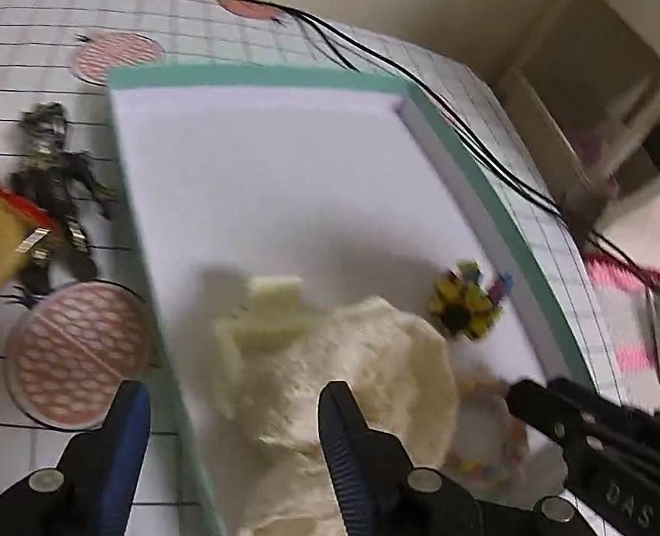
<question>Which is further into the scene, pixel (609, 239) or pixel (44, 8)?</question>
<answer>Pixel (609, 239)</answer>
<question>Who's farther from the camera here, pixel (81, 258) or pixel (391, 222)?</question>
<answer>Pixel (391, 222)</answer>
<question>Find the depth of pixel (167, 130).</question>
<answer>Approx. 250 millimeters</answer>
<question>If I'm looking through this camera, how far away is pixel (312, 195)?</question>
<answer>Approx. 267 millimeters</answer>
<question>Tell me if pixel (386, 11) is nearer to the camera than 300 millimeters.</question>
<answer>No</answer>
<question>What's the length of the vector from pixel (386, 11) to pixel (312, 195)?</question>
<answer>Approx. 325 millimeters</answer>
